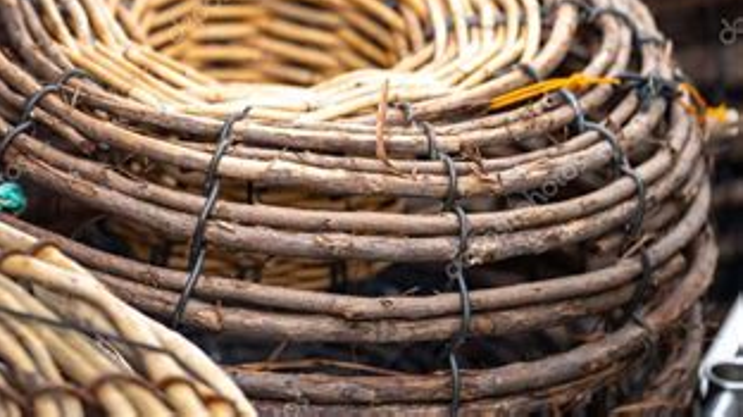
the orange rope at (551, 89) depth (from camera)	6.5 ft
